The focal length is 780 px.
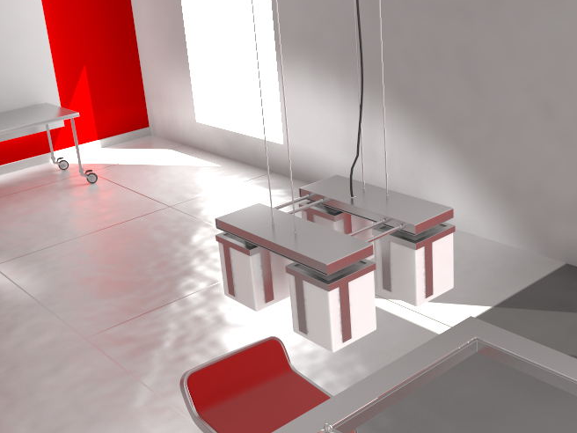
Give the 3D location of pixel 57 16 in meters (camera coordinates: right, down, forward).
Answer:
(-2.31, -2.00, 7.77)

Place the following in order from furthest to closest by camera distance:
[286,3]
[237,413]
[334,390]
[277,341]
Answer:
[286,3]
[334,390]
[277,341]
[237,413]

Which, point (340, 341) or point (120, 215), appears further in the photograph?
point (120, 215)

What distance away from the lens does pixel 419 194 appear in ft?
19.0

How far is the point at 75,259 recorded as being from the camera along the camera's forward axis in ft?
18.6

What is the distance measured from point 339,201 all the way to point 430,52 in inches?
162

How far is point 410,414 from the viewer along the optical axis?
2.02 meters

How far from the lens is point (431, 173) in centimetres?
564

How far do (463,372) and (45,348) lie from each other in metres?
3.00

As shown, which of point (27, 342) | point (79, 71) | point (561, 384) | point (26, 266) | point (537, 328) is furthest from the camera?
point (79, 71)

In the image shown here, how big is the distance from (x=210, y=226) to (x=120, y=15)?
330cm

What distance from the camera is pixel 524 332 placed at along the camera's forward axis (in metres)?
4.24

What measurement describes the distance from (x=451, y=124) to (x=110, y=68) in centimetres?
431

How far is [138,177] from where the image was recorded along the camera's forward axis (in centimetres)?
734

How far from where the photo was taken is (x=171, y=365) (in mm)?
4220

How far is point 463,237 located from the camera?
17.9ft

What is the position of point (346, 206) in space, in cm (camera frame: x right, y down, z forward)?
(11, -2, 143)

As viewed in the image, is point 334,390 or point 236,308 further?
point 236,308

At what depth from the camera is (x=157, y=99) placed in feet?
27.6

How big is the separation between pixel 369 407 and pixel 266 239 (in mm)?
931

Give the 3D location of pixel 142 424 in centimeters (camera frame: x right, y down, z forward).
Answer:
(-70, 99, 375)

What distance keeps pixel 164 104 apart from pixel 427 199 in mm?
3649
